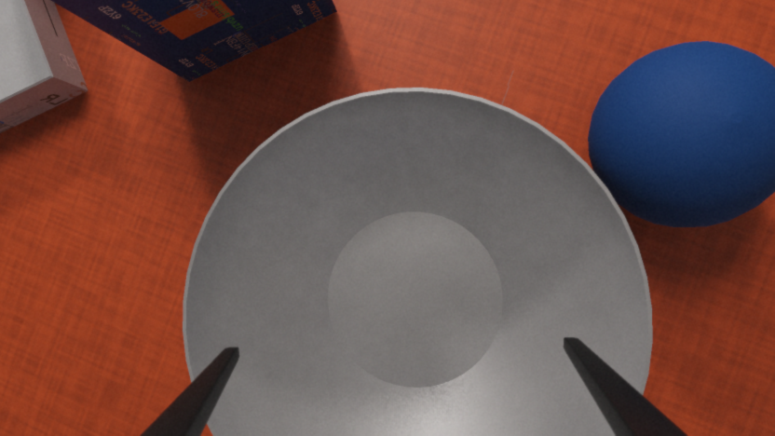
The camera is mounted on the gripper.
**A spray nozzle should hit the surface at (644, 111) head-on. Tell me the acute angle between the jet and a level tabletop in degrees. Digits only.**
42

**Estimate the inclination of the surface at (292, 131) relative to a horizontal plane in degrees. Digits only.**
77

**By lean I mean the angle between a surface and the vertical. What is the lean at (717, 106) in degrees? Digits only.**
80

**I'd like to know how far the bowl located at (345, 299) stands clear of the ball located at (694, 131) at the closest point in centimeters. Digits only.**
1.2

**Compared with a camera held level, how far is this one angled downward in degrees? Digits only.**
84

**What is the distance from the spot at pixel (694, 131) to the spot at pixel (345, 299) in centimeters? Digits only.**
15.8

